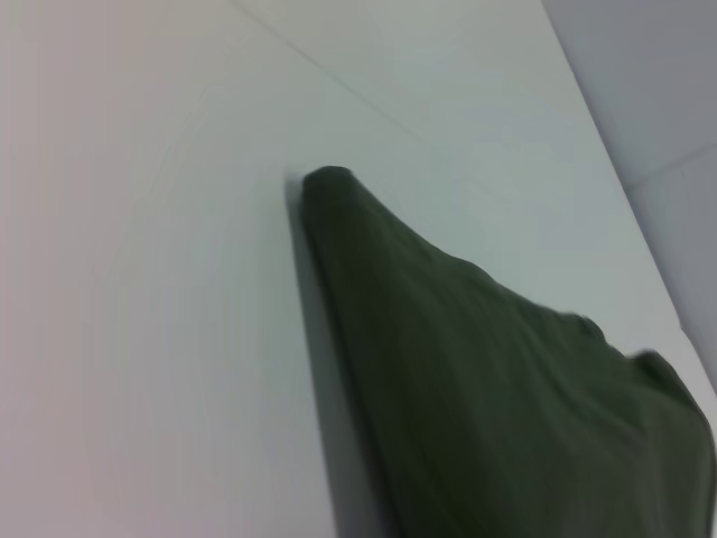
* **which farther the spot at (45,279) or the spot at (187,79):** the spot at (187,79)
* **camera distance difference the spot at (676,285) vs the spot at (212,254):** 0.60 m
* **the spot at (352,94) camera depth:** 0.36 m
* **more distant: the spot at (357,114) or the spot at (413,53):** the spot at (413,53)
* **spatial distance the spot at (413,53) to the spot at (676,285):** 0.52 m
